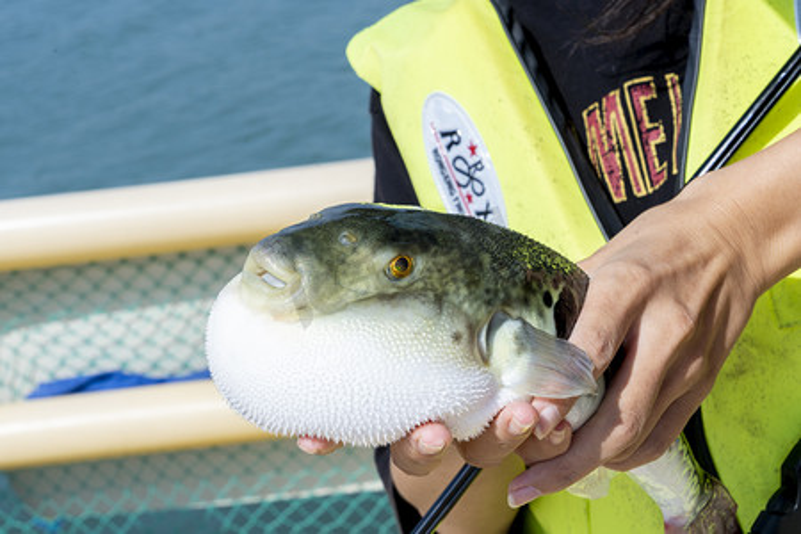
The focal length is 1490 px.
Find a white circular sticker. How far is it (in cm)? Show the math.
Location: (461, 161)
Opposite edges: (431, 93), (490, 221)
Apparent span = sqrt((490 - 431)^2 + (221 - 93)^2) = 141 px
Real span: about 7.5 cm
Distance from the camera = focal length * real span / apparent span = 1490 * 7.5 / 141 = 79.3 cm
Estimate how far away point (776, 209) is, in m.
0.572
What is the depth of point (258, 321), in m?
0.489
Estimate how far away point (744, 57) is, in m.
0.684
